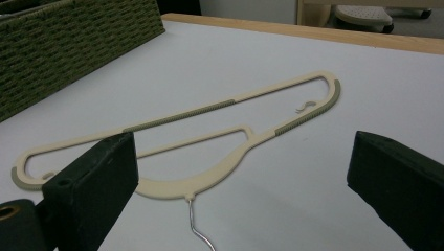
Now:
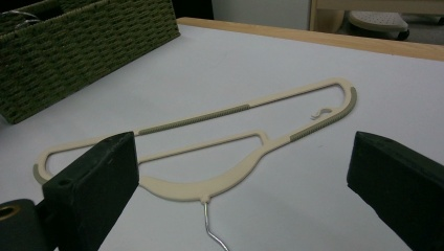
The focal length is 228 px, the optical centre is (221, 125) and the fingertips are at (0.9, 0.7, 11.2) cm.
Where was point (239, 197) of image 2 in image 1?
[224, 193]
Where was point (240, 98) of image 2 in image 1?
[225, 94]
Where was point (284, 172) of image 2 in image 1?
[269, 166]
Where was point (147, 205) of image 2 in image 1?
[132, 205]
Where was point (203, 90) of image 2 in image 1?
[188, 86]
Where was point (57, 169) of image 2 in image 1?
[38, 172]
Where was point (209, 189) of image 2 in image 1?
[194, 186]
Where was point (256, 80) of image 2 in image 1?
[241, 74]
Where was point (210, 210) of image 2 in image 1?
[195, 207]
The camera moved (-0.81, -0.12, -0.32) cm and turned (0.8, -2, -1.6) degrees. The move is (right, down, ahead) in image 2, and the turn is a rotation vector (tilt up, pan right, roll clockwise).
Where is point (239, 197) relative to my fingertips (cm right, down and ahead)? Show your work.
Same point in image 1: (224, 193)
Lens distortion: small
With the camera's turn undone = (224, 193) rotated by (-0.8, 2, 1.6) degrees = (230, 197)
Shift in x = 230 − 239 = -9 px, too small to triangulate
Depth ≈ 20.6 cm
Right of the camera = (x − centre x) × depth ÷ focal length = (239 − 221) × 20.6 ÷ 228 = 1.6 cm
Down from the camera = (y − centre y) × depth ÷ focal length = (197 − 125) × 20.6 ÷ 228 = 6.5 cm
Offset = (right, down, depth) − fingertips = (1.6, 6.5, 20.6) − (0.9, 0.7, 11.2) = (0.7, 5.8, 9.4) cm
Would closing now pinch that exact spot? no
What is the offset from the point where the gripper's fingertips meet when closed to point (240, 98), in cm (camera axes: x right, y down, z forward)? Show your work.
Same point in image 1: (225, 94)
Lens distortion: small
With the camera's turn undone = (225, 94) rotated by (-0.8, 2, 1.6) degrees = (234, 97)
Shift in x = 234 − 240 = -6 px, too small to triangulate
Depth ≈ 31.7 cm
Right of the camera = (x − centre x) × depth ÷ focal length = (240 − 221) × 31.7 ÷ 228 = 2.6 cm
Down from the camera = (y − centre y) × depth ÷ focal length = (98 − 125) × 31.7 ÷ 228 = -3.8 cm
Offset = (right, down, depth) − fingertips = (2.6, -3.8, 31.7) − (0.9, 0.7, 11.2) = (1.7, -4.5, 20.5) cm
Would closing now pinch that exact spot? no
